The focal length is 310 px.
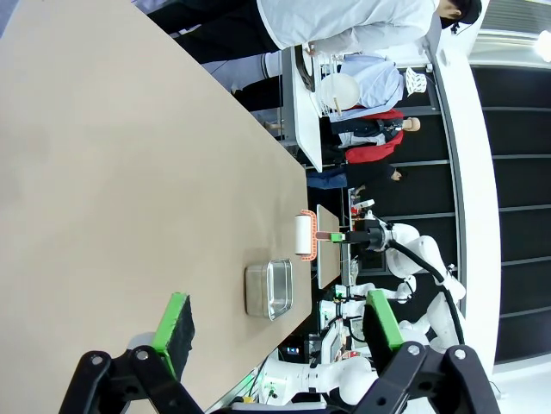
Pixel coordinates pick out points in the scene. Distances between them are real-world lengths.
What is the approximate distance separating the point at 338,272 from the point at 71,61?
9.168 feet

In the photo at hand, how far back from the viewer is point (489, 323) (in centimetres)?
362.4

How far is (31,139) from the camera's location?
21.4 cm

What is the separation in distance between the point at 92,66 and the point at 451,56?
5536 millimetres

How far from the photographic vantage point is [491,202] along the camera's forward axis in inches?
150.61

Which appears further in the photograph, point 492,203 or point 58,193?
point 492,203

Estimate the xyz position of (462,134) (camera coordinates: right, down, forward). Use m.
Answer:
(2.858, -1.177, 4.061)

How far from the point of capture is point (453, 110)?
13.565 ft

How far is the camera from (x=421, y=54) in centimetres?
450.5

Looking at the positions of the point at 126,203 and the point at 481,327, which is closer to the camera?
the point at 126,203

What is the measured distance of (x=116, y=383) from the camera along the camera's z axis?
93 millimetres

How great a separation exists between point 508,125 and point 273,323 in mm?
5007

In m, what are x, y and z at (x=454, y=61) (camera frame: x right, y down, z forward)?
(2.972, -2.478, 4.163)

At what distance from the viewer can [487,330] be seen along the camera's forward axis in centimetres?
361.8

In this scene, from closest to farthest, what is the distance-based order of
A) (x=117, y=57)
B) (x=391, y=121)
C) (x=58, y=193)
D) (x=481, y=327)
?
(x=58, y=193), (x=117, y=57), (x=391, y=121), (x=481, y=327)

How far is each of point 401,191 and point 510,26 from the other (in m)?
3.441

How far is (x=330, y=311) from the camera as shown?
6.858 feet
